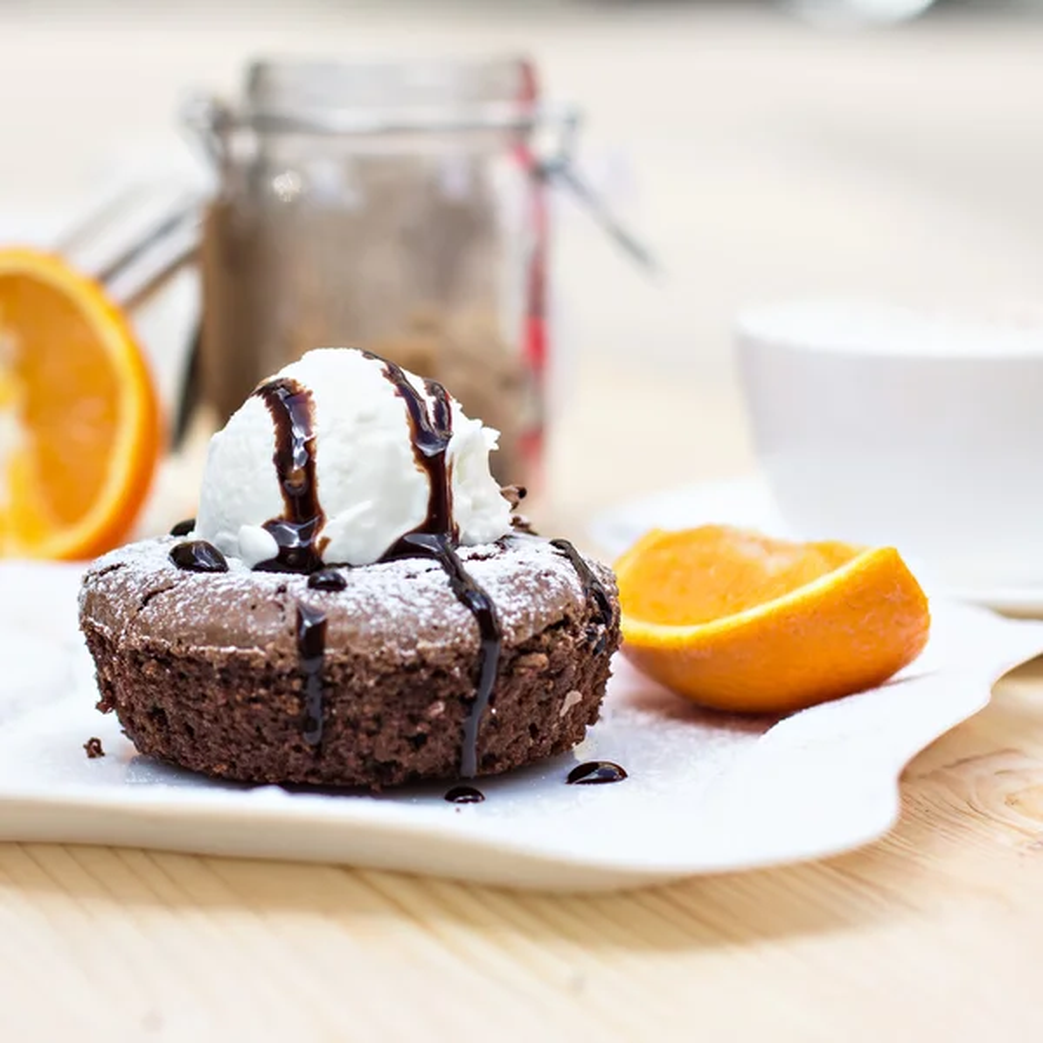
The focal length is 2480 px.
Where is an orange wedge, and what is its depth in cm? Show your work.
Position in the image: (769, 617)
Edges: (623, 607), (929, 628)
Span in pixels = √((929 − 623)² + (628 − 607)²) = 307 px
Actual span ≈ 5.7 cm
Distance from the camera = focal length × actual span ÷ span in pixels = 2480 × 5.7 ÷ 307 = 46.0 cm
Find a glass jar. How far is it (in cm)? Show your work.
Position in the image: (385, 232)
Edges: (207, 103), (544, 364)
Span in pixels = √((544 − 207)² + (364 − 103)²) = 426 px
Actual span ≈ 10.8 cm
Distance from the camera = focal length × actual span ÷ span in pixels = 2480 × 10.8 ÷ 426 = 62.9 cm
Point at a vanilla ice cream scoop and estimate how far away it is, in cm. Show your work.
Position in the image: (345, 466)
Edges: (205, 477), (494, 445)
Span in pixels = √((494 − 205)² + (477 − 445)²) = 291 px
Actual span ≈ 5.1 cm
Distance from the camera = focal length × actual span ÷ span in pixels = 2480 × 5.1 ÷ 291 = 43.5 cm
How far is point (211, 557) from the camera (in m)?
0.43
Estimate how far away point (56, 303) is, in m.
0.65
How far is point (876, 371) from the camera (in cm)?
53.4
